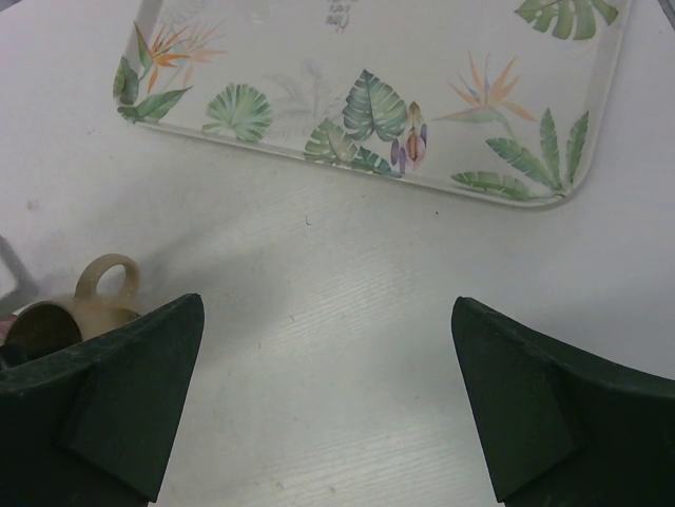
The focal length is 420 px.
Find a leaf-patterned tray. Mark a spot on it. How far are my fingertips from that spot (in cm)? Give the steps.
Where the fingertips would meet: at (327, 304), depth ≈ 14.9 cm
Leaf-patterned tray: at (475, 97), depth ≈ 33.9 cm
Ahead = object depth − fingertip depth = 33.9 − 14.9 = 19.0 cm
Right of the fingertips ≈ 11.8 cm
Down from the fingertips ≈ -14.5 cm
Total distance = √(ahead² + right² + down²) = √(19.0² + 11.8² + (-14.5)²) = 26.7 cm
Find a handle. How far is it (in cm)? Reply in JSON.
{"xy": [85, 289], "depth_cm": 31.7}
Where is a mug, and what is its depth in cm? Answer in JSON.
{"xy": [64, 321], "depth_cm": 33.0}
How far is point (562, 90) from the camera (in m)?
0.32
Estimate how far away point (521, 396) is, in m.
0.10
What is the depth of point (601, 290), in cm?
30.1
